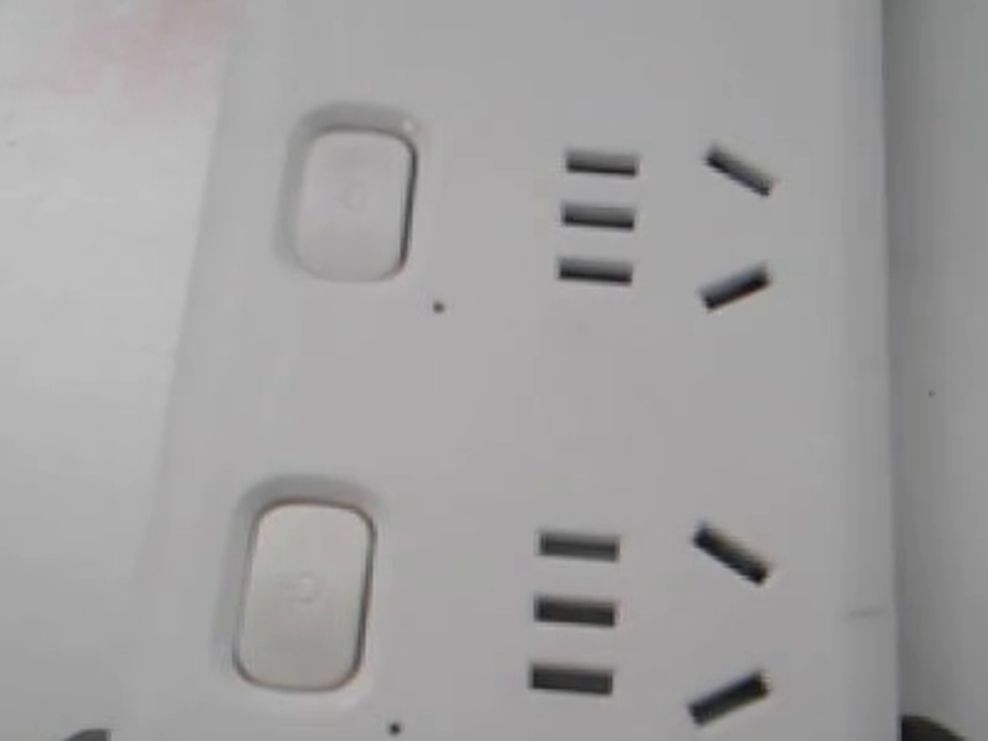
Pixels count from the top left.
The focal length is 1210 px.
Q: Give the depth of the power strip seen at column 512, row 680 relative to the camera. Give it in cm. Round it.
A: The power strip seen at column 512, row 680 sits about 10 cm away.
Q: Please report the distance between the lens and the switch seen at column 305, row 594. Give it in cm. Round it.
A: Estimated at 10 cm.
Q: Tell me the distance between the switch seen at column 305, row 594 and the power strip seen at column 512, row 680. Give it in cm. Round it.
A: Around 2 cm, point to point.
